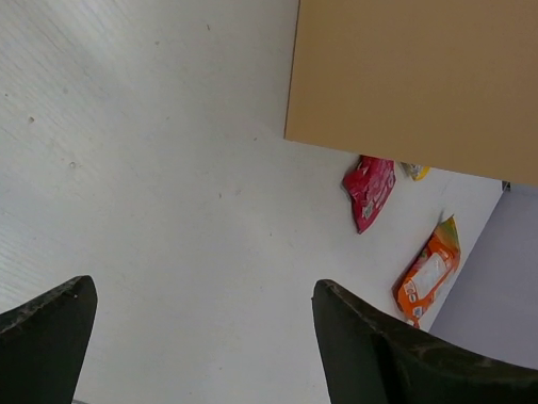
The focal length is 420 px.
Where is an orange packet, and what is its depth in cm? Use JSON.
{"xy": [439, 260], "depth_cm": 65.0}
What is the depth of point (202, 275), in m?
0.353
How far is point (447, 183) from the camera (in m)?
0.650
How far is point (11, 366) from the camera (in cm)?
9.1
